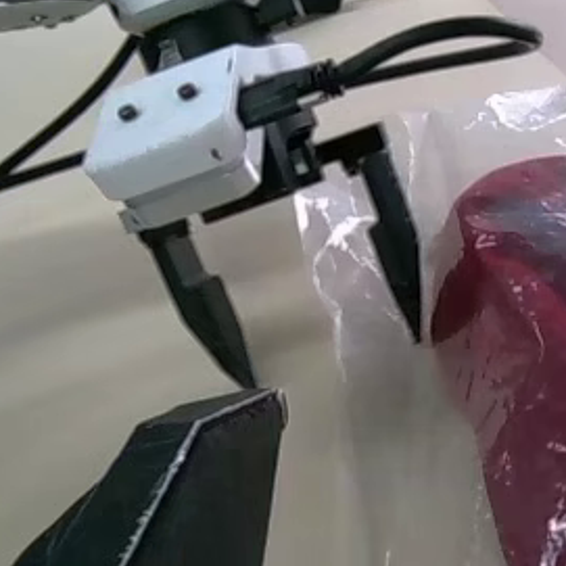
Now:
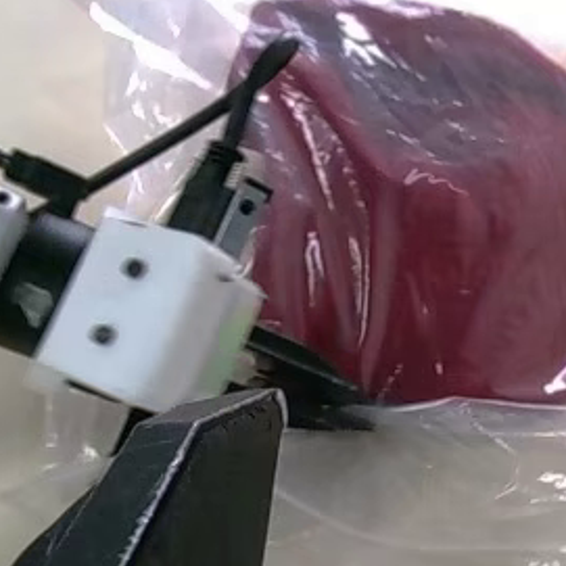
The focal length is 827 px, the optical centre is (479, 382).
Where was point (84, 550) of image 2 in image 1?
on the gripper
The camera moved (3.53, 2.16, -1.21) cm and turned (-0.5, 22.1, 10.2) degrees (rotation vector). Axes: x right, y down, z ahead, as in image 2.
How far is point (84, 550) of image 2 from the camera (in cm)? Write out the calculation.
Same point in image 1: it moves with the camera, so can't triangulate
Estimated depth ≈ 6.1 cm
